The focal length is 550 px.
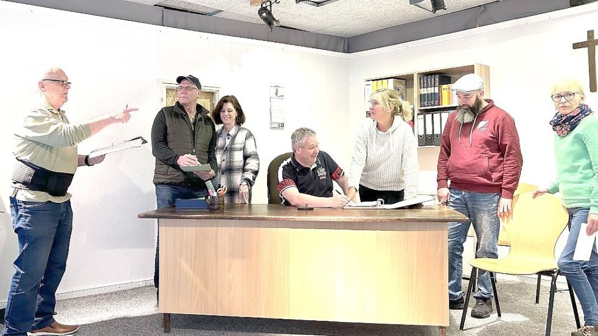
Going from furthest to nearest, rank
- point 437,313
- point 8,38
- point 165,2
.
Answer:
point 165,2 > point 8,38 > point 437,313

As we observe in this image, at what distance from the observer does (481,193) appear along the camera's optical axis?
12.4 feet

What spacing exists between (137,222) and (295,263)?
2.12m

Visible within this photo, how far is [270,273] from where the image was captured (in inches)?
133

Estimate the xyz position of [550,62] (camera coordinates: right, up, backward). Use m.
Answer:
(2.21, 0.93, -4.84)

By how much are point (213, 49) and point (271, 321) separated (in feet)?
9.17

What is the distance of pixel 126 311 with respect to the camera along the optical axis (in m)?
4.08

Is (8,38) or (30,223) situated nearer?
(30,223)

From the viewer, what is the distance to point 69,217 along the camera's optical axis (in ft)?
11.4

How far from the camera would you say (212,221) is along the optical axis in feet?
11.2

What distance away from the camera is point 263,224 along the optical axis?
3352mm

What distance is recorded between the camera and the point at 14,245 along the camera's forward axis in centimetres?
426

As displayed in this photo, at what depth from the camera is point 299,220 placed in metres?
3.24

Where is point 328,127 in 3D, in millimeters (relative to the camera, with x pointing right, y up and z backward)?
(347, 470, -6395)

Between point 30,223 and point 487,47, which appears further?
point 487,47

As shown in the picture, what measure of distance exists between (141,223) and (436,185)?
9.66 ft

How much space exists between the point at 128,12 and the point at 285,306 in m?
3.10

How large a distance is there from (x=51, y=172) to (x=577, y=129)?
3.06 meters

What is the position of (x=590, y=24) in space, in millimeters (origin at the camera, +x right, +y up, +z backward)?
(2422, 1191, -4570)

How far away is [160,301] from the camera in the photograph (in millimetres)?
3496

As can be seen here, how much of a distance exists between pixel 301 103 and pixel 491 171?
282cm

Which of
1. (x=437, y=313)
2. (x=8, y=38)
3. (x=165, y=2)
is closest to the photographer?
(x=437, y=313)

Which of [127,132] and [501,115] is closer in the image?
[501,115]
